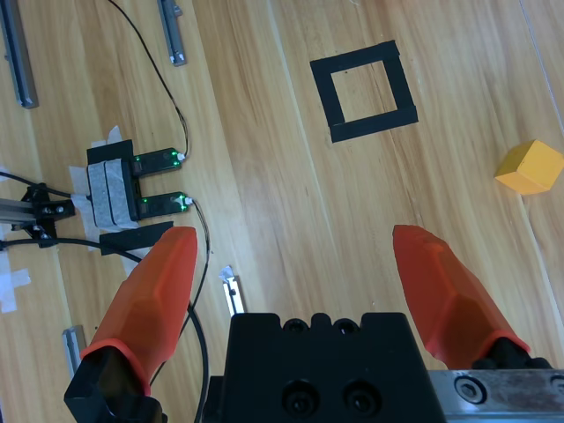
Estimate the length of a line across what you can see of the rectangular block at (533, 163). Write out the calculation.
Actual span ~ 5.4 cm
Endpoints: (517, 191), (545, 144)
Span in pixels = sqrt((545 - 517)**2 + (191 - 144)**2) = 55 px
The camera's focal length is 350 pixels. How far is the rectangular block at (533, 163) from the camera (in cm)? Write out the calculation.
Depth = focal length * actual span / span in pixels = 350 * 5.4 / 55 = 34.4 cm
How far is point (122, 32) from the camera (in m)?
0.42
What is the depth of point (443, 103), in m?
0.40
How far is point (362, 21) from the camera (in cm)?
40.6
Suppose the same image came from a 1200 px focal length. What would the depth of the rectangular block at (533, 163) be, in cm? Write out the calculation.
Depth = focal length * actual span / span in pixels = 1200 * 5.4 / 55 = 117.8 cm
